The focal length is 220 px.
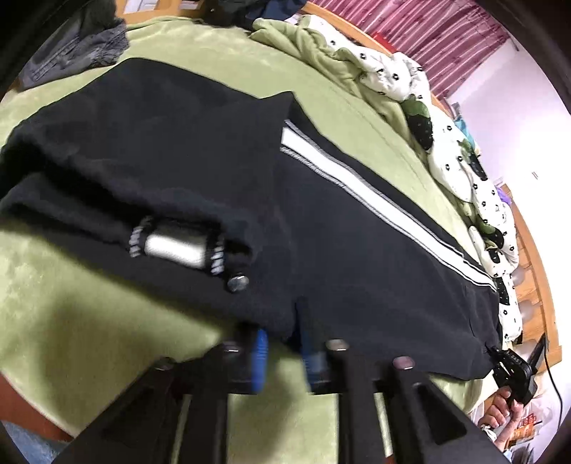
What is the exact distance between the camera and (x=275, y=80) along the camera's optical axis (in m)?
0.324

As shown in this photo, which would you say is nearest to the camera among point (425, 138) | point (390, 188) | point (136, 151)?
point (136, 151)

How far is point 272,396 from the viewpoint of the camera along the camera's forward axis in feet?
0.346

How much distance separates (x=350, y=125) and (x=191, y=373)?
0.463 metres

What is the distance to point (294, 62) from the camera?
1.568 feet

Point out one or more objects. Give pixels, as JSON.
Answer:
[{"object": "green bedspread", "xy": [89, 321]}, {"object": "hem", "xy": [480, 364]}]

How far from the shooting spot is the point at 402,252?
0.226 m

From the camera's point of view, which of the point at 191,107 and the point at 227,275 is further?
the point at 191,107

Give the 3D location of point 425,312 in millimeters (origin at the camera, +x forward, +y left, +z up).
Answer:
(204, -164, -73)

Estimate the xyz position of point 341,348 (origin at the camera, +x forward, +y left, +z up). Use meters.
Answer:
(0.075, -0.023, -0.038)

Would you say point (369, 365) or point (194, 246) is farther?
point (194, 246)

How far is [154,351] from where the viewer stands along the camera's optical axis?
0.086m

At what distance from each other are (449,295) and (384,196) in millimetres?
182

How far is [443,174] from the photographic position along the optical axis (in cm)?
59.7

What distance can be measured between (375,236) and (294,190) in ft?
0.320

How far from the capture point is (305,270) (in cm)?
14.3

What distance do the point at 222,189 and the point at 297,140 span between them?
131 mm

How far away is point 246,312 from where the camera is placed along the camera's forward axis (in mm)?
98
